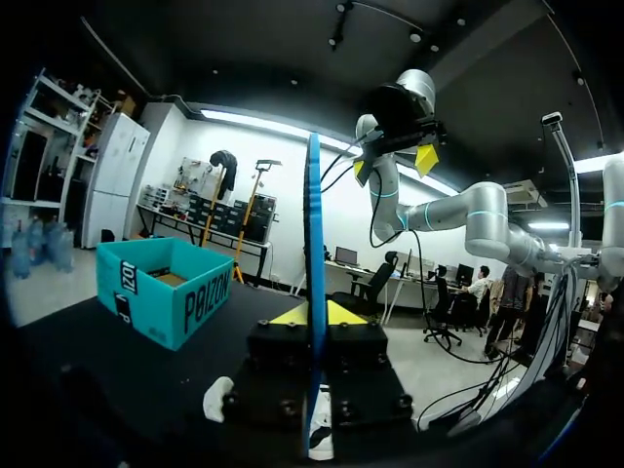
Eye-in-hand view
Of the point at (230,189) and the point at (432,269), the more distant from the viewpoint is the point at (432,269).
The depth at the point at (383,78) is 7.5 ft.
Seen from the camera, the point at (226,175) lies at a depth of 8.3 ft.
